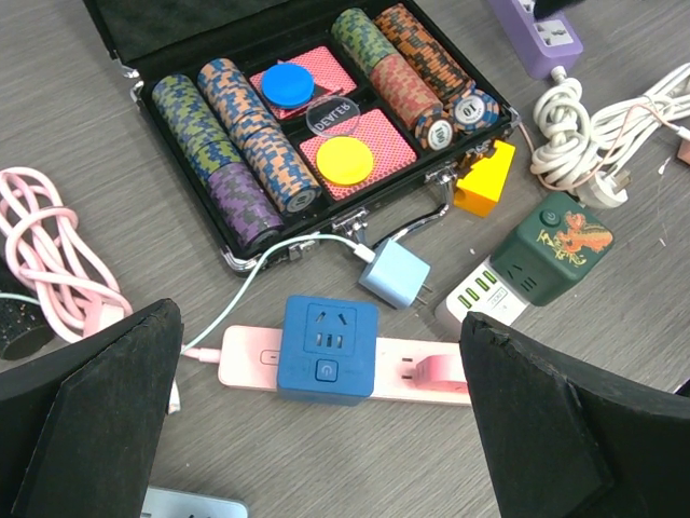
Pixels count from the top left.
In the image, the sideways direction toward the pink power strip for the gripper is right.
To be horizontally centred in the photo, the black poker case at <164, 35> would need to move right.
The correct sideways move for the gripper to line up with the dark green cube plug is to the right.
